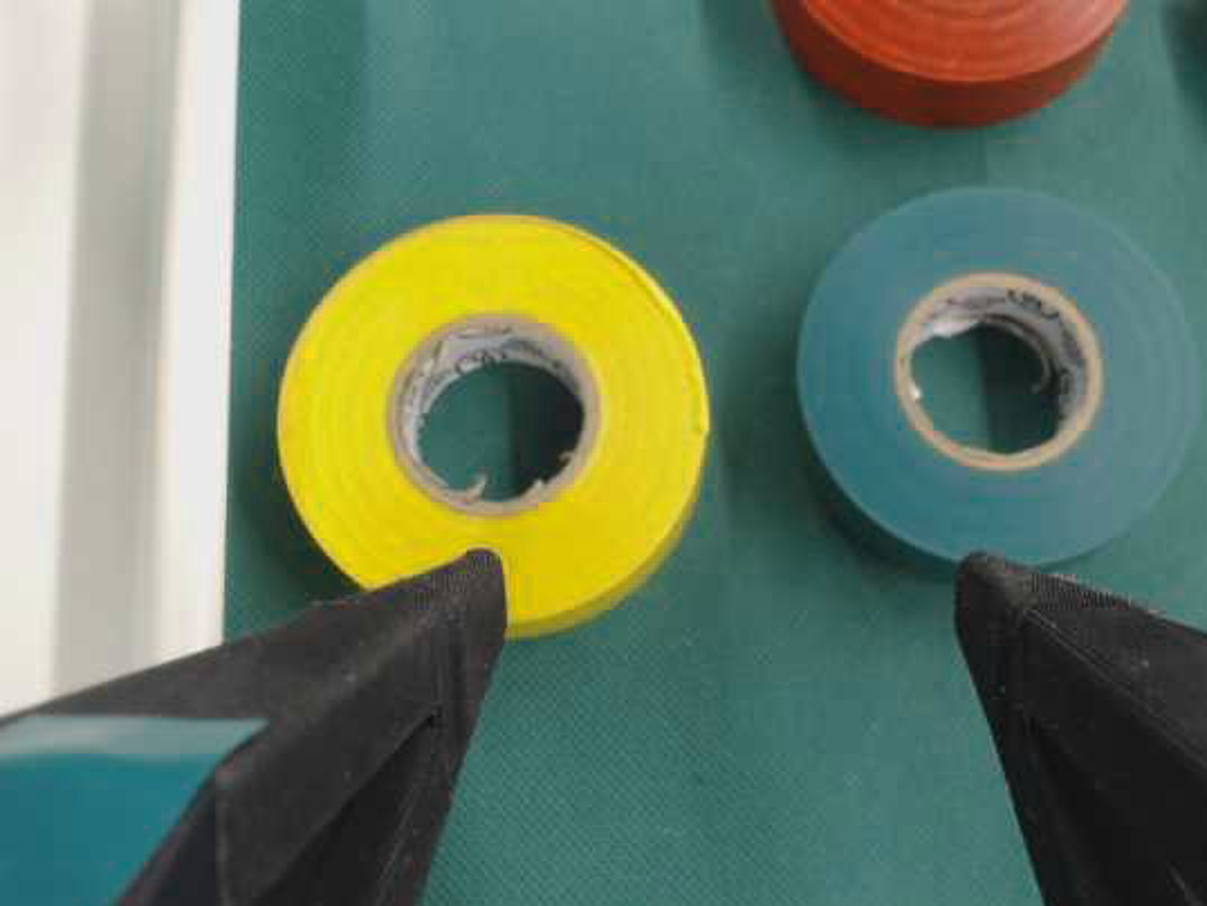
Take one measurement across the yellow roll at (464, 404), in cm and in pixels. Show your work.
Real size ≈ 7.3 cm
Edge pixels: (295, 347), (696, 484)
Size in the image = √((696 − 295)² + (484 − 347)²) = 424 px
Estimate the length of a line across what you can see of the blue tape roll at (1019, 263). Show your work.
Real size ≈ 7.0 cm
Edge pixels: (799, 376), (1196, 376)
Size in the image = 1196 − 799 = 397 px
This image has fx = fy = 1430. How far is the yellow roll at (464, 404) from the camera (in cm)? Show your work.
Distance = focal length × real size / size in the image = 1430 × 7.3 / 424 = 24.6 cm
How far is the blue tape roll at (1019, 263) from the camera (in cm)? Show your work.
Distance = focal length × real size / size in the image = 1430 × 7.0 / 397 = 25.2 cm
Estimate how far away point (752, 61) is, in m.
0.28
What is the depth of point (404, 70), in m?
0.28
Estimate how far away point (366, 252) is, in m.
0.27
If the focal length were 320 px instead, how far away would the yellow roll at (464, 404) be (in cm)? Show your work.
Distance = focal length × real size / size in the image = 320 × 7.3 / 424 = 5.5 cm
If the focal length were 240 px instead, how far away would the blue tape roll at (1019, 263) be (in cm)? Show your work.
Distance = focal length × real size / size in the image = 240 × 7.0 / 397 = 4.2 cm
